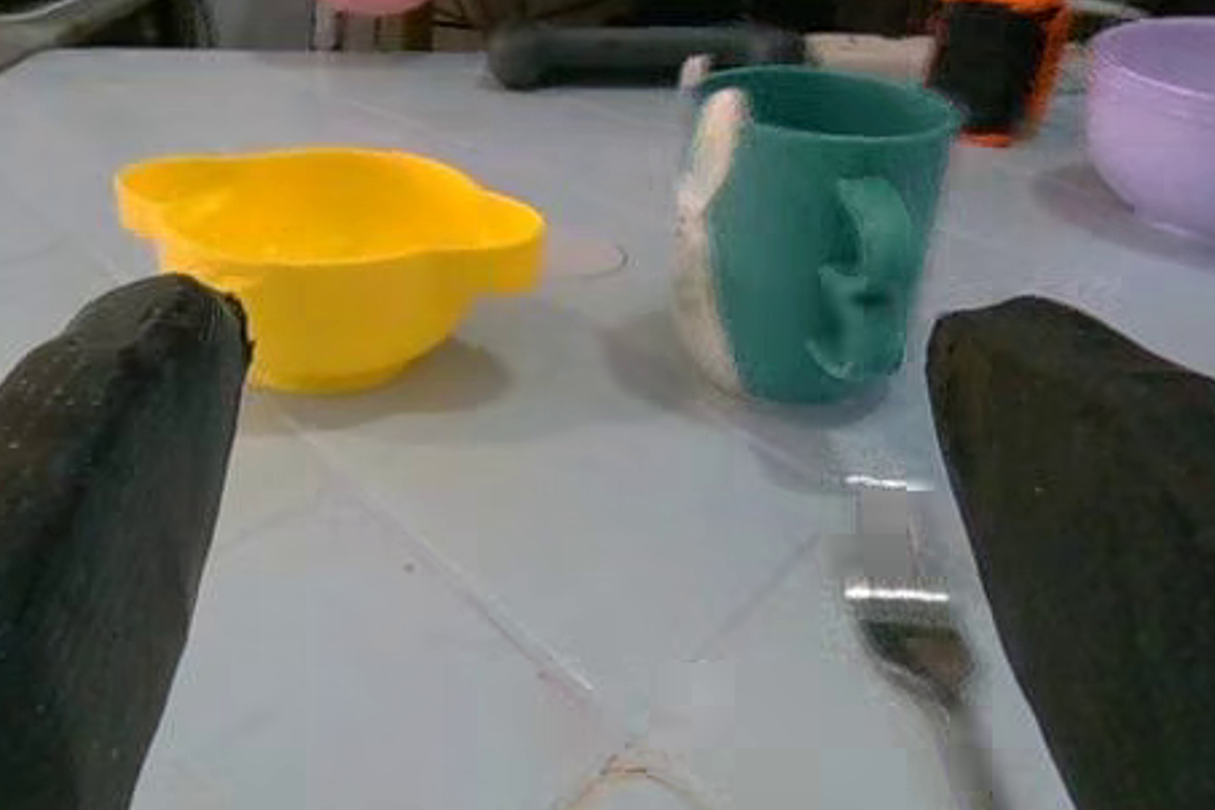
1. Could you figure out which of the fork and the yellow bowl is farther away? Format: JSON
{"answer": "yellow bowl"}
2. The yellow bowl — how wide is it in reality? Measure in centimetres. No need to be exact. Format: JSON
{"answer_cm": 11}
